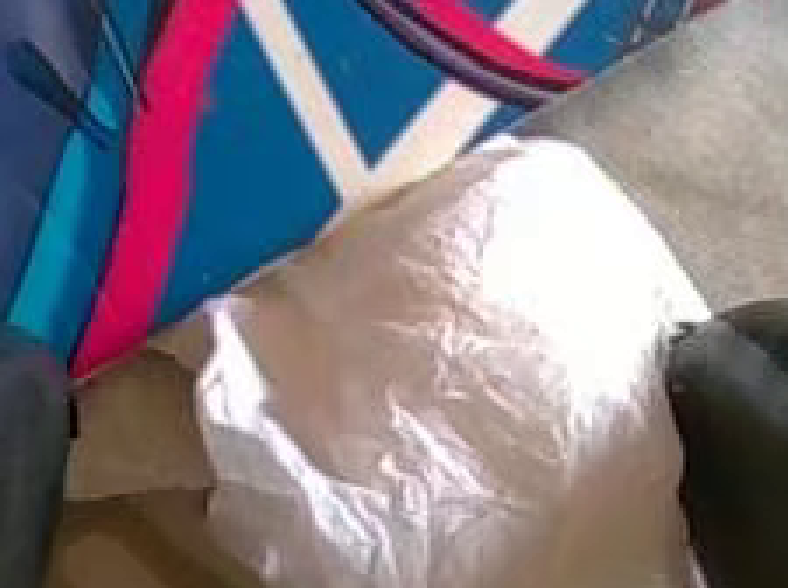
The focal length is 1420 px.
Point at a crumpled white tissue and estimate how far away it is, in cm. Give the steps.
Location: (439, 474)
Edges: (201, 437), (674, 437)
Size in the image = 674 - 201 = 473 px
Actual size ≈ 3.3 cm
Depth = focal length * actual size / size in the image = 1420 * 3.3 / 473 = 9.9 cm
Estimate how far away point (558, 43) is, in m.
0.103
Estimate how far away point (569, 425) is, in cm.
9.6
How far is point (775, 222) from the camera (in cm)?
11.7
